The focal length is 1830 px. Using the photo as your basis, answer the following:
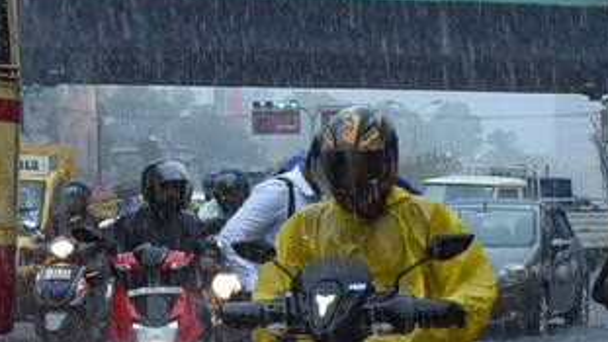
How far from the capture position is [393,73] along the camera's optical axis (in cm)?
5079

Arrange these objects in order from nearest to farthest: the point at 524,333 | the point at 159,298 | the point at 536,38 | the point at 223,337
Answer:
the point at 159,298, the point at 223,337, the point at 524,333, the point at 536,38

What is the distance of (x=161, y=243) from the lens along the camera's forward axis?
1027 centimetres

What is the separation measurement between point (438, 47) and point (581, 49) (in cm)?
412

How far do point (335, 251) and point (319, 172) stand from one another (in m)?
0.29

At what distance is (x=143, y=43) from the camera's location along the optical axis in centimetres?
4391

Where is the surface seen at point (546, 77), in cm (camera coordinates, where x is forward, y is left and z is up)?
(5249, -700, 272)

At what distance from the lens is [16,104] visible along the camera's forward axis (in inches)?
472

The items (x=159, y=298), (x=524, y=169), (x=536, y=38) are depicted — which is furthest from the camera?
(x=524, y=169)

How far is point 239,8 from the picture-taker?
4378cm

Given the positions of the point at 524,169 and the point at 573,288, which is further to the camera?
the point at 524,169

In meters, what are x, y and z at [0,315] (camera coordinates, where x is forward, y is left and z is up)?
(11.61, 1.90, -0.91)

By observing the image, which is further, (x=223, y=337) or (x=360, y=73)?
(x=360, y=73)

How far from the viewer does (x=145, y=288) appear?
9624mm

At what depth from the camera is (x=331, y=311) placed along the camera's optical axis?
16.8 ft

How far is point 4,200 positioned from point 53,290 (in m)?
2.21

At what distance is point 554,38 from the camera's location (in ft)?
155

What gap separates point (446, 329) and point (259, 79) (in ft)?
152

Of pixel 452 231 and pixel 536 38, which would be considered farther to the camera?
pixel 536 38

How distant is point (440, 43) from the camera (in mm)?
46166

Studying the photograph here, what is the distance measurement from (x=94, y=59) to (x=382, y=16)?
7.24m

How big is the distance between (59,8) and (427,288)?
123 feet

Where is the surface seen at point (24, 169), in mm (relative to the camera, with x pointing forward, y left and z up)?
(31852, 4813, 32)
